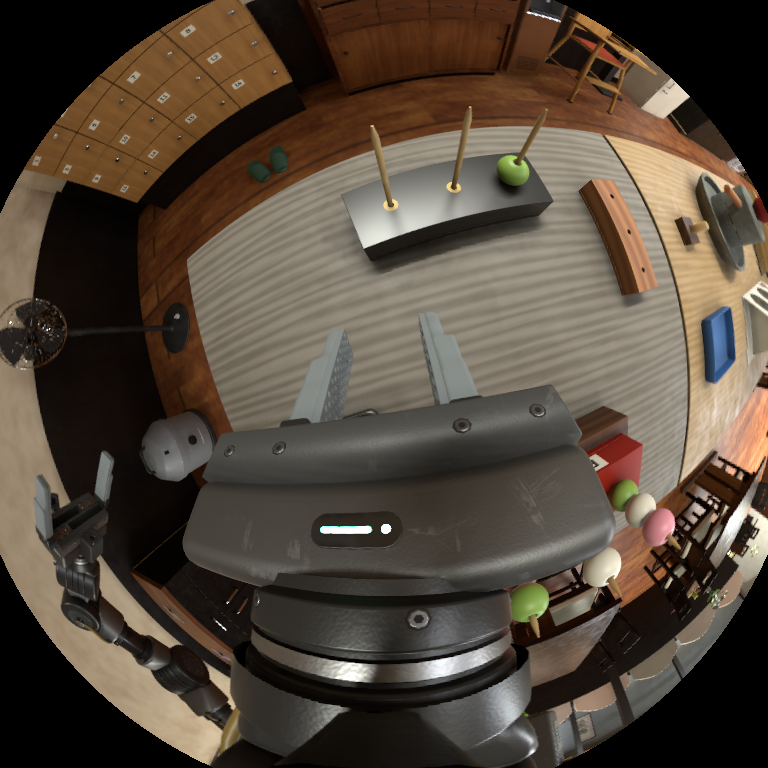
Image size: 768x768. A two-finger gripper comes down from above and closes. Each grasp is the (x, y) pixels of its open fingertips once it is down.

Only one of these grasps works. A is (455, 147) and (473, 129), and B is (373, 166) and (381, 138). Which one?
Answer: A

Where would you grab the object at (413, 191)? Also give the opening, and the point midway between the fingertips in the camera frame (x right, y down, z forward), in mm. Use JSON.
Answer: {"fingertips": [[456, 127], [472, 148]], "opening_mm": 25, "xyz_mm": [58, -176, 113]}

